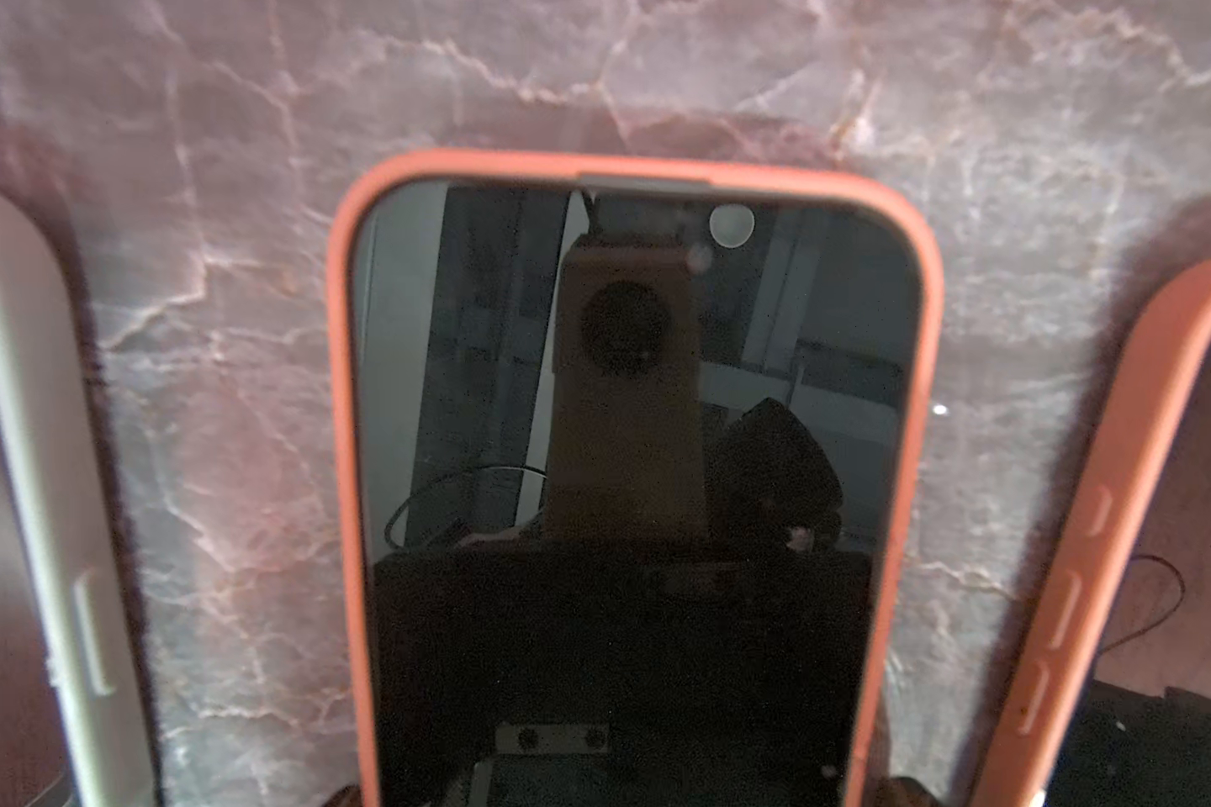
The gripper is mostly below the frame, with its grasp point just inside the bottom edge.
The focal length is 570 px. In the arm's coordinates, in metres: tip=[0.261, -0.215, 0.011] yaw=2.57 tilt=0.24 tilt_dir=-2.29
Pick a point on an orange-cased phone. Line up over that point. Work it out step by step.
Orange-cased phone: at (630, 511)
Going straight down, the gripper lands at: (629, 806)
Error right in the image ≈ 0.000 m
Error up in the image ≈ 0.050 m
Image right, in the arm's axes = (cos(yaw), sin(yaw)) = (cos(2.57), sin(2.57)) = (-0.841, 0.541)
Image up, in the arm's axes = (-sin(yaw), cos(yaw)) = (-0.541, -0.841)
Move = error right × image right + error up × image up = 0.000 × (-0.841, 0.541) + 0.050 × (-0.541, -0.841) = (-0.027, -0.042) m
Target = tip + move = (0.261, -0.215) + (-0.027, -0.042) = (0.234, -0.257) m
Length of the move = √((-0.027)² + (-0.042)²) = 0.050 m
Already lined up (within 0.02 m)? 0.050 ≥ 0.02, so no
